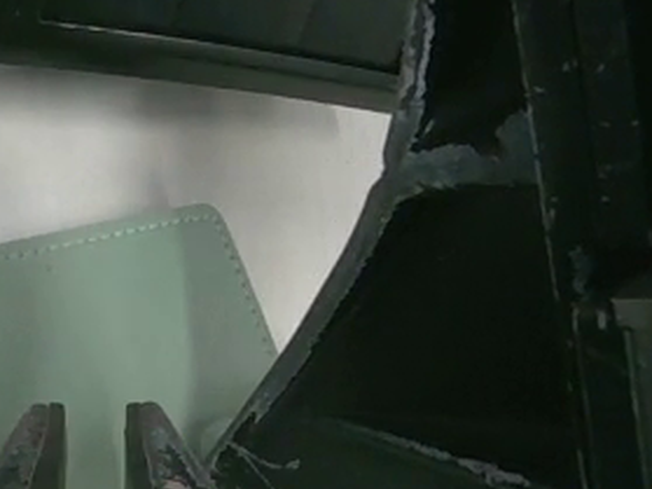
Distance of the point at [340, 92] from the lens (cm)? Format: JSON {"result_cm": 22.5}
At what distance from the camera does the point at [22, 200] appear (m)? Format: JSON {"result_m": 0.197}
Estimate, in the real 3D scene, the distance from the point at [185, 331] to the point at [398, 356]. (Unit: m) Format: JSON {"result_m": 0.072}
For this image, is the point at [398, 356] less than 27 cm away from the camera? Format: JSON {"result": true}
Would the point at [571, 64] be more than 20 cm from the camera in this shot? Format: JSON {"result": false}
